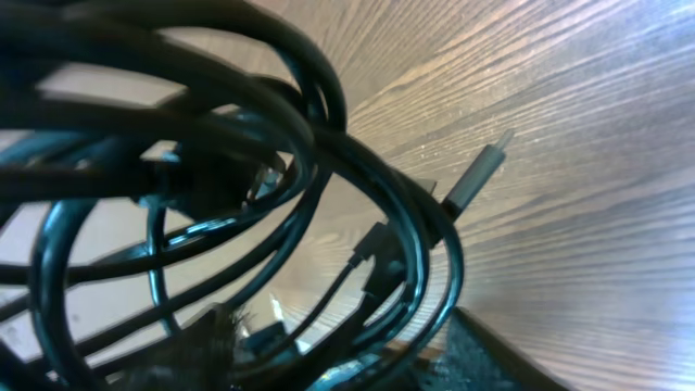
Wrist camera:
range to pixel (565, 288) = 31.3 centimetres
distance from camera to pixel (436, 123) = 38.2 centimetres
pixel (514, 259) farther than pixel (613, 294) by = 6.4 centimetres
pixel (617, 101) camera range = 24.8 centimetres
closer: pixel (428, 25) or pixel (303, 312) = pixel (428, 25)
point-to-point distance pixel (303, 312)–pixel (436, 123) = 61.9 centimetres
